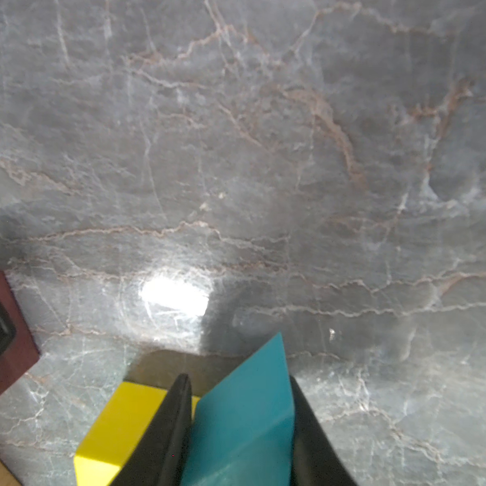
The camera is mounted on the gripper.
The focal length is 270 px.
Right now, the yellow brick is 0.044 m from the gripper tips.
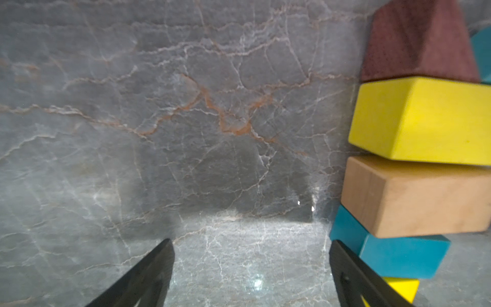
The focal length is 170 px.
Right now, the yellow brick at (420, 118) is 0.094 m from the gripper tips.
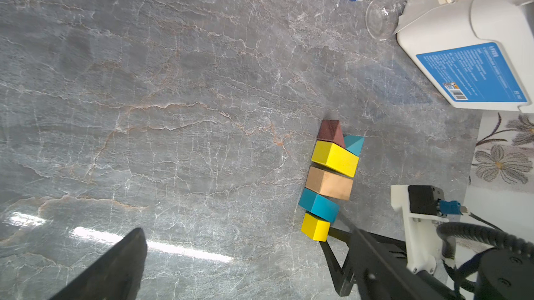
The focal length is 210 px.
Right now, the yellow brick at (331, 156) is 0.217 m from the gripper tips.
